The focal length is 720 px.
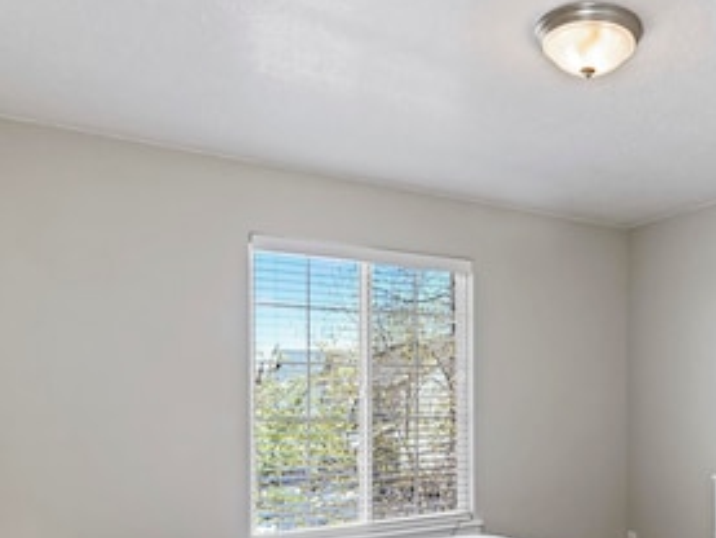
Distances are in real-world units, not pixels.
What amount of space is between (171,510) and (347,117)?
186 centimetres

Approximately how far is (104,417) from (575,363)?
2.55 metres

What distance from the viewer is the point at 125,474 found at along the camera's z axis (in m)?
3.33

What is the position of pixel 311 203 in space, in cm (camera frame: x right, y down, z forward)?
(-19, -30, 384)

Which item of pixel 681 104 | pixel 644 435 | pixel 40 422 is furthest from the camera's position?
pixel 644 435

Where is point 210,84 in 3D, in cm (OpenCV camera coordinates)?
(-48, -63, 290)

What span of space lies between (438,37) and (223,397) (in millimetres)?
1943

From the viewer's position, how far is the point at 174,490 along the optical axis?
3.39 meters

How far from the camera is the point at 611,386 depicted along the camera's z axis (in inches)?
173

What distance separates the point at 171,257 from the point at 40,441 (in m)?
0.93

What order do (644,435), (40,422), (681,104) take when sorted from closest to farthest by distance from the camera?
(681,104) < (40,422) < (644,435)

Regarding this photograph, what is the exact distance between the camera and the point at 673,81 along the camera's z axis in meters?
2.48

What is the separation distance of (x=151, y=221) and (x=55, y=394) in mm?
830

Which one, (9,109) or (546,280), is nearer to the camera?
(9,109)

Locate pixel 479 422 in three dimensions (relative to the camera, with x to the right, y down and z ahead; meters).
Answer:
(0.69, 0.87, 3.99)

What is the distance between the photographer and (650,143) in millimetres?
3081

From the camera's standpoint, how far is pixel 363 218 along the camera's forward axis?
3.93 m

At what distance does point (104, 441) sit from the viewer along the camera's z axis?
333cm

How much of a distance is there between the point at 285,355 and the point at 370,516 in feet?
3.09

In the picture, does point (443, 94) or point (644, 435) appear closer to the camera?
point (443, 94)

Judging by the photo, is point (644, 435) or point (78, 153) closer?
point (78, 153)

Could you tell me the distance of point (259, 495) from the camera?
354cm

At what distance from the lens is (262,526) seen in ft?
11.5
